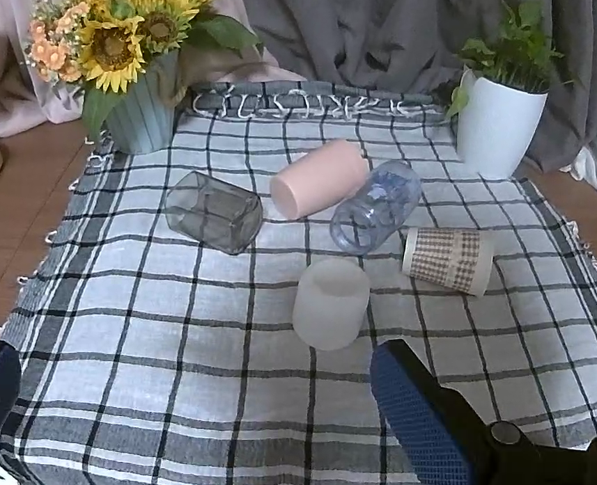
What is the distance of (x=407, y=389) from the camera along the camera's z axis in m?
0.096

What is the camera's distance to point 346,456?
312 millimetres

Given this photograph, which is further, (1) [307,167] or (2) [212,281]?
(1) [307,167]

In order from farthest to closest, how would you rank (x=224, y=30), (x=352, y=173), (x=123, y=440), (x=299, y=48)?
(x=299, y=48)
(x=224, y=30)
(x=352, y=173)
(x=123, y=440)

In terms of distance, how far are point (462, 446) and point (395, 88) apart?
2.381ft

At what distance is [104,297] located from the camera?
1.329 ft

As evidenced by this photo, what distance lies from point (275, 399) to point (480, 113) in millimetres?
482

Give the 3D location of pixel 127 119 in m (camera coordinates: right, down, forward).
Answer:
(-0.240, -0.178, 0.560)

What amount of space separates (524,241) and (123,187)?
55.0cm

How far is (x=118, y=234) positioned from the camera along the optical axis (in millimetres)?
471

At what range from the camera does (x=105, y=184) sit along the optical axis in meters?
0.549

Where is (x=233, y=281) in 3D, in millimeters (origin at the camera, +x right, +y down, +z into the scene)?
(-67, 41, 441)

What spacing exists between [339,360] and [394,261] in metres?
0.147

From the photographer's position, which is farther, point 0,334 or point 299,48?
point 299,48

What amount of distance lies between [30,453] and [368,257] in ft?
1.293

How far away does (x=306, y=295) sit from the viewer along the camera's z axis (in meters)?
0.367

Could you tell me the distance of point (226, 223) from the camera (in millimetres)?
430

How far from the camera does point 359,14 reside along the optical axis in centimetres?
62.5

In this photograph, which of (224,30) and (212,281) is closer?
(212,281)

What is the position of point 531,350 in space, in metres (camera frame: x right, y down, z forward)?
(0.252, 0.112, 0.395)

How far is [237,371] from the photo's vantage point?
363mm

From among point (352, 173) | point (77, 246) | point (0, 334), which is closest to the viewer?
point (0, 334)

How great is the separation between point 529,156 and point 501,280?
33.3 cm
